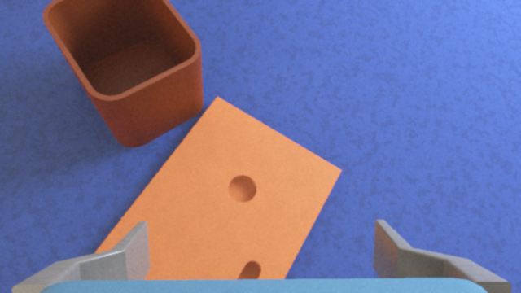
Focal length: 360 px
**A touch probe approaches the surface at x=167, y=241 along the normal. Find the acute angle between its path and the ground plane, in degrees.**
90°

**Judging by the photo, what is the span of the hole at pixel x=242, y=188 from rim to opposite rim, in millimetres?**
18 millimetres

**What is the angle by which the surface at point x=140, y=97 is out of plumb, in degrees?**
0°

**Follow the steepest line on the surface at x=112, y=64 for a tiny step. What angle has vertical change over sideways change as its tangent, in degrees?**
0°

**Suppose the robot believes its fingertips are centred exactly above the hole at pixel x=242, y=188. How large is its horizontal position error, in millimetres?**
42 millimetres

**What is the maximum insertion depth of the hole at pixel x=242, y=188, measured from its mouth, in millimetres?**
6 millimetres

